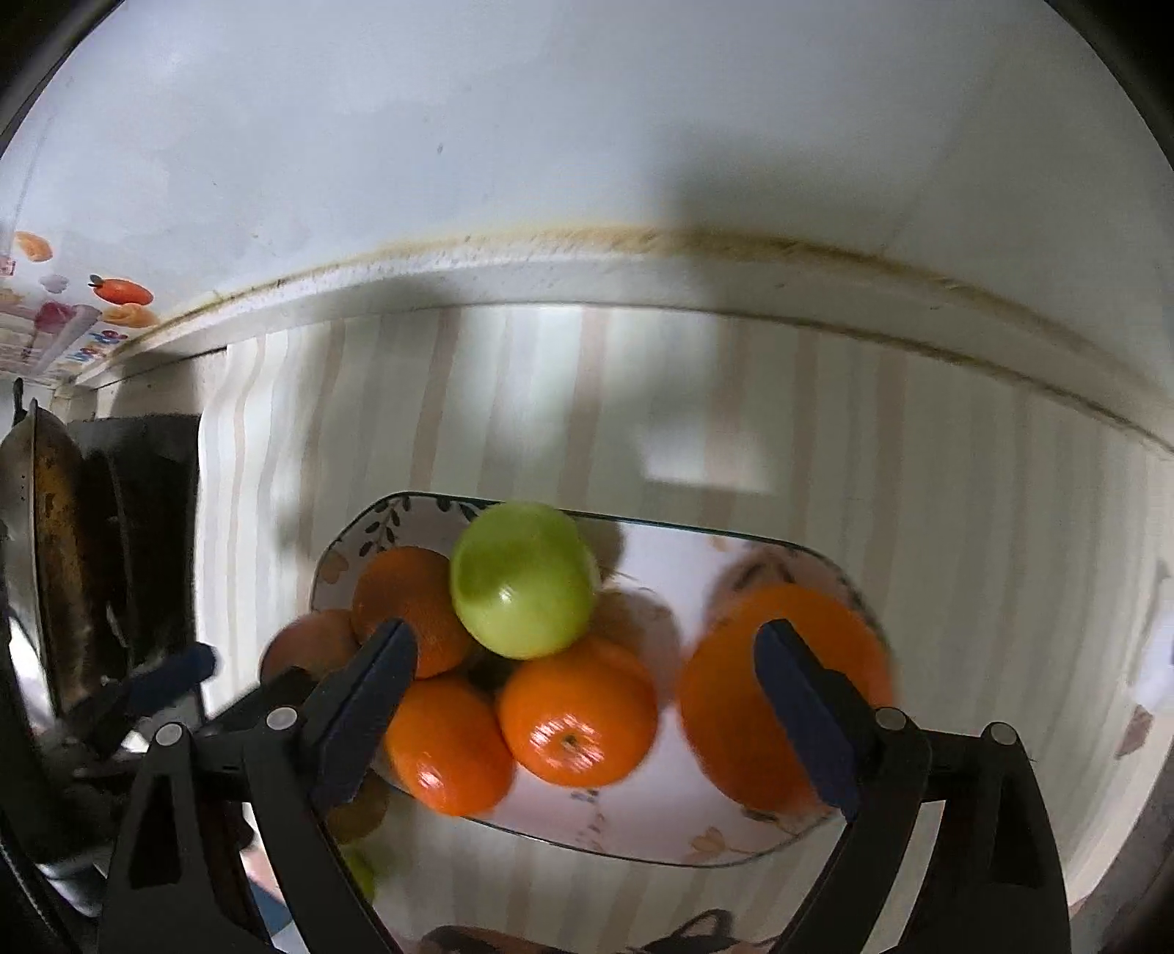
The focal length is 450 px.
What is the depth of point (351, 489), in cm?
22.9
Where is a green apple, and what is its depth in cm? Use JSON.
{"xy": [523, 574], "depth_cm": 13.5}
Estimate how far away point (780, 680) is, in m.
0.092
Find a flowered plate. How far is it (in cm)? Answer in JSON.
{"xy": [674, 577], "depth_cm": 18.0}
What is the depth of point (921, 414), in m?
0.168
